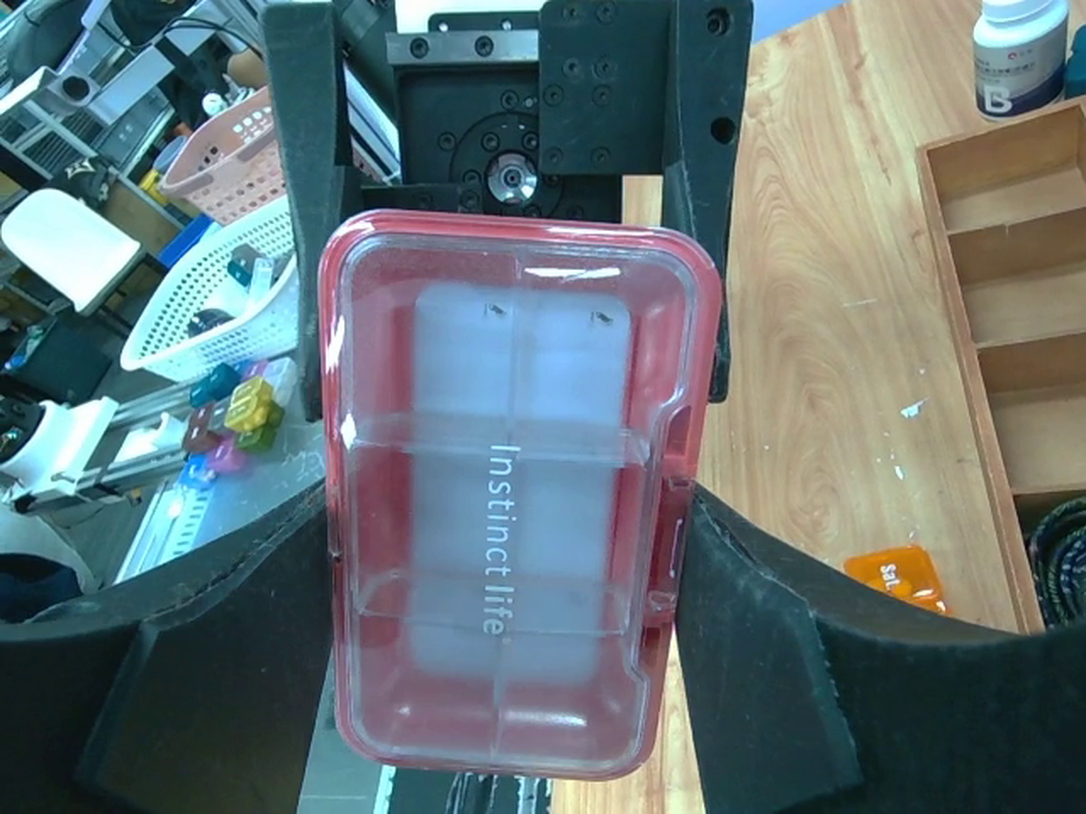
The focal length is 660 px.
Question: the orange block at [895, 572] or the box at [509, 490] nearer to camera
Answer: the box

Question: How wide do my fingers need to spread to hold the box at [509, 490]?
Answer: 6.7cm

